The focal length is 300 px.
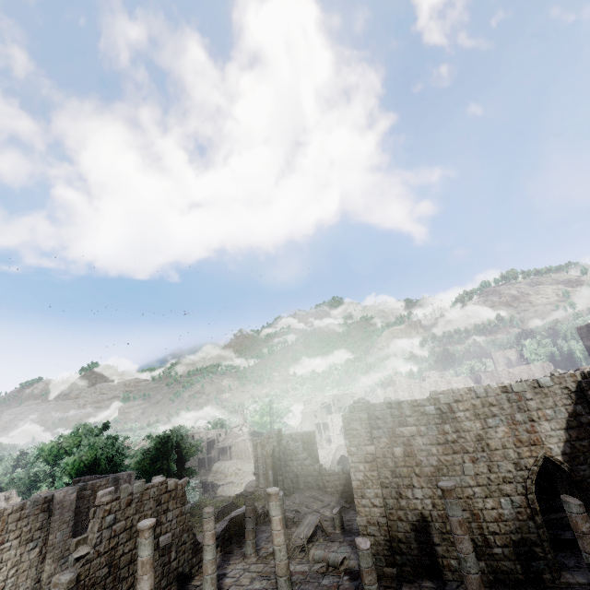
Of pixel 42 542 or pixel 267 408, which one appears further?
pixel 267 408

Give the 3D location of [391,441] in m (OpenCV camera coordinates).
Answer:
(4.59, 6.96, 14.05)

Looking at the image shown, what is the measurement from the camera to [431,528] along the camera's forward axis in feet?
41.2

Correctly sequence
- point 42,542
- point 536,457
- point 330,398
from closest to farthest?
1. point 536,457
2. point 42,542
3. point 330,398

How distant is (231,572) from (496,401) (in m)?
15.2

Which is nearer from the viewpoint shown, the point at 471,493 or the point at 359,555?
the point at 359,555

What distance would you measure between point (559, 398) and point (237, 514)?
62.4 ft

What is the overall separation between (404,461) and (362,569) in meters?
4.51

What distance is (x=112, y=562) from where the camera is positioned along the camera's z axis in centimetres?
1171

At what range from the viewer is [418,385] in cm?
5816

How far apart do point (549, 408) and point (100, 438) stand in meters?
41.3

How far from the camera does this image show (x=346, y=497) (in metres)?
22.6

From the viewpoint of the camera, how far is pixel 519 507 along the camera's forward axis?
11.7 meters

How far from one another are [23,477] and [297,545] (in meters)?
38.1

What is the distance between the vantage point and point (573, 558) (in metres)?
12.0

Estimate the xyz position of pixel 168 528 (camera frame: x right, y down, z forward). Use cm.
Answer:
(-615, 1133, 1430)

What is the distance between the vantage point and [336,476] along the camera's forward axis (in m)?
23.3

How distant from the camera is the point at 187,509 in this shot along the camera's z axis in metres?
15.5

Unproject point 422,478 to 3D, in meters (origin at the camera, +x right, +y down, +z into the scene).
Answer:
(5.70, 8.22, 13.18)

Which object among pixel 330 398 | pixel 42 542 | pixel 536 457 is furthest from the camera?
pixel 330 398

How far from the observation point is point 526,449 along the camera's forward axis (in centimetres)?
1216

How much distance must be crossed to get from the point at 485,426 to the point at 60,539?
27.1 m

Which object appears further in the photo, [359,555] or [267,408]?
[267,408]
